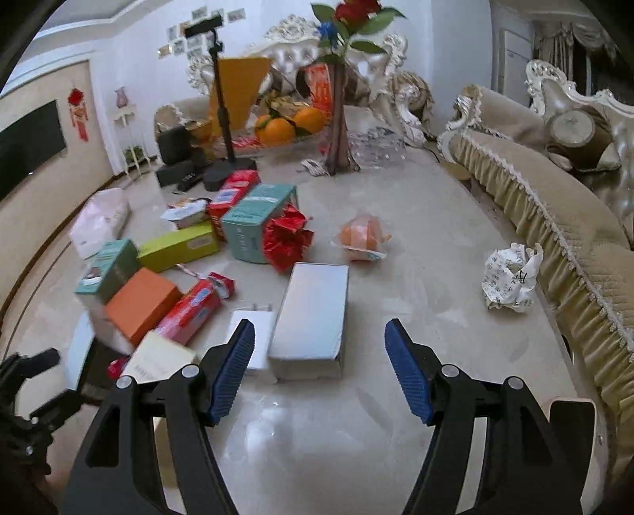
- marble worktop position in the image: (416,245)
- point (438,170) to point (191,394) dist: 493 millimetres
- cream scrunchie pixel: not in the image
- farther of the grey box at (311,317) and point (162,119): point (162,119)
